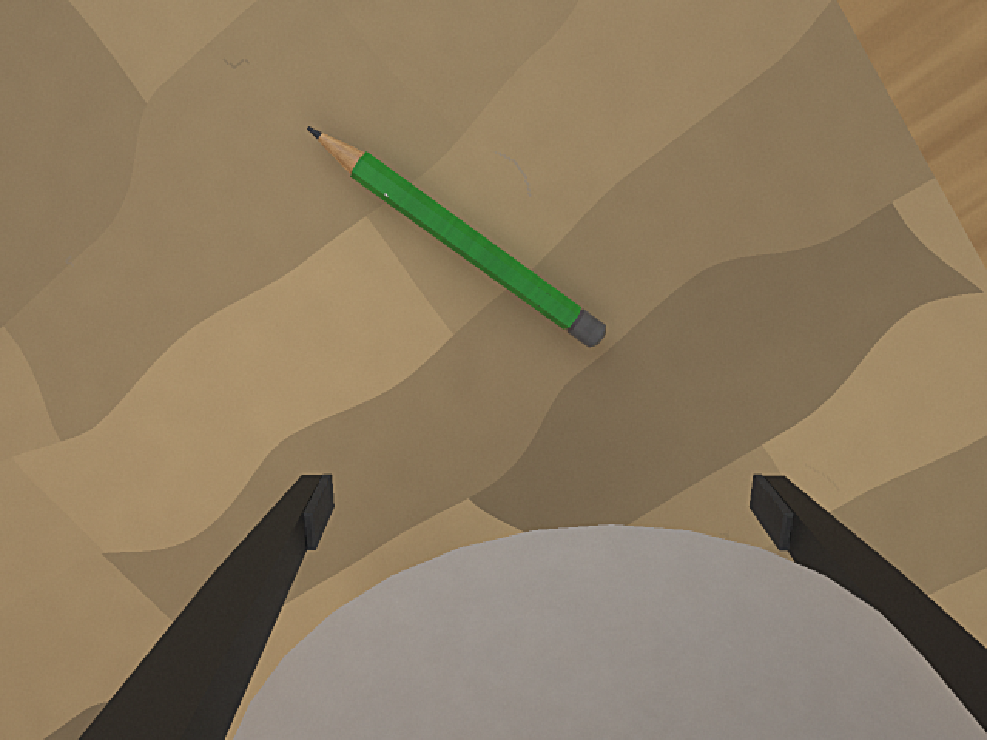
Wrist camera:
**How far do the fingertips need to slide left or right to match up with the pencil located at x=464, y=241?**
left: 0.017m

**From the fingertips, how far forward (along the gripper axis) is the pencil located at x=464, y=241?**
0.045m

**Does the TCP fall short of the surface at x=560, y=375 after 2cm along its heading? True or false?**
true

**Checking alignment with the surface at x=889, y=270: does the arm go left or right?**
right

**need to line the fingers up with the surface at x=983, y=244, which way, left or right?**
right

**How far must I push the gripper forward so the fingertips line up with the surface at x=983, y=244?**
0.048m

